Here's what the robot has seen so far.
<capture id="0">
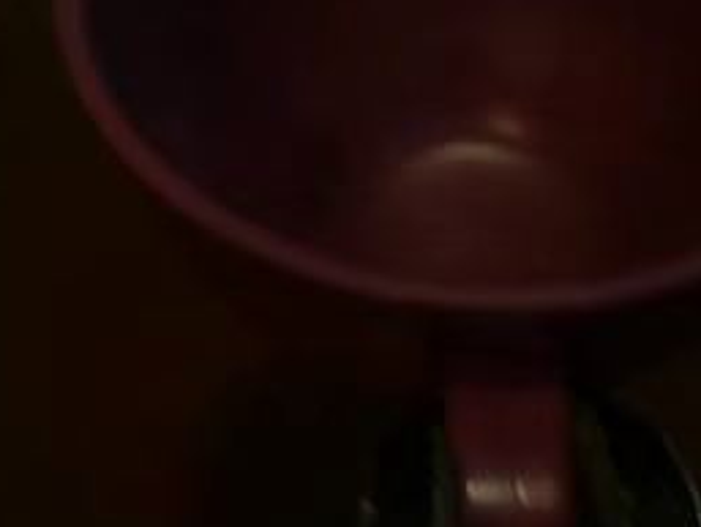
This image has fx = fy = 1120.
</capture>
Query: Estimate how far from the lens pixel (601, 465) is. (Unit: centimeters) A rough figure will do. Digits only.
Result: 9
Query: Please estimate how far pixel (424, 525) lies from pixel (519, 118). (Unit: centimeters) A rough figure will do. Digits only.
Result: 10
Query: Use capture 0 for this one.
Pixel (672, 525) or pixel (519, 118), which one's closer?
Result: pixel (672, 525)
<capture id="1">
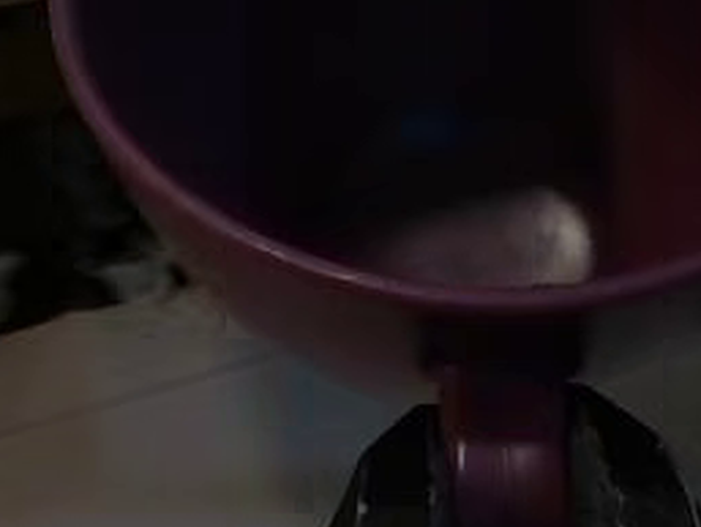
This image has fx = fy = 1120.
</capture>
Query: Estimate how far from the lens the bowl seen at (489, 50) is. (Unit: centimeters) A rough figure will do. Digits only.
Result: 15
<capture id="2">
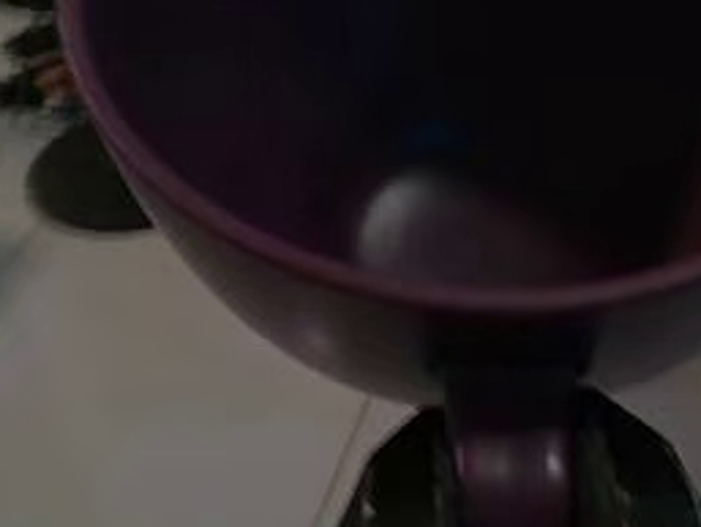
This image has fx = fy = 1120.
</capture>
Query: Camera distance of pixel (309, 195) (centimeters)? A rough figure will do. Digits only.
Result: 15
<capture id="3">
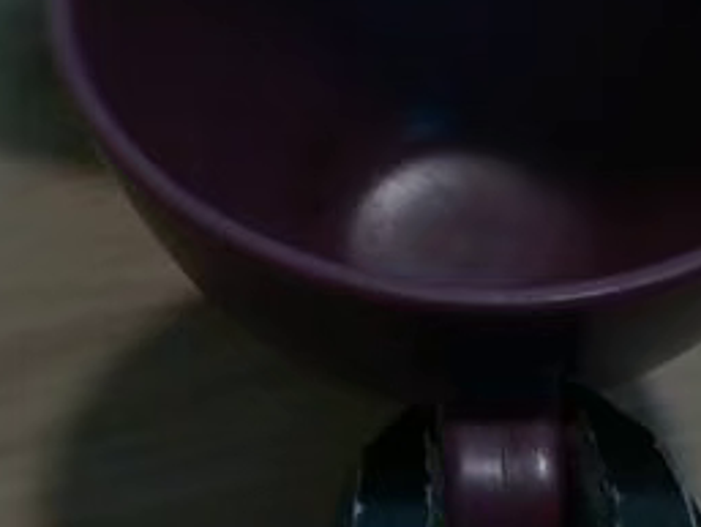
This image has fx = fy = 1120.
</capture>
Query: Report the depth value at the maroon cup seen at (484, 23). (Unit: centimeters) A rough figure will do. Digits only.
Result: 16
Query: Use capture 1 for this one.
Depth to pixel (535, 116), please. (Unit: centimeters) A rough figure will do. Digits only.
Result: 16
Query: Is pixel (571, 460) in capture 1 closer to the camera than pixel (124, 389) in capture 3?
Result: Yes.
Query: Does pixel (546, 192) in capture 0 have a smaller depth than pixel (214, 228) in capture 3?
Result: No.
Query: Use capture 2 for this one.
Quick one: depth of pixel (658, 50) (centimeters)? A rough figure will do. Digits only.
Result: 14
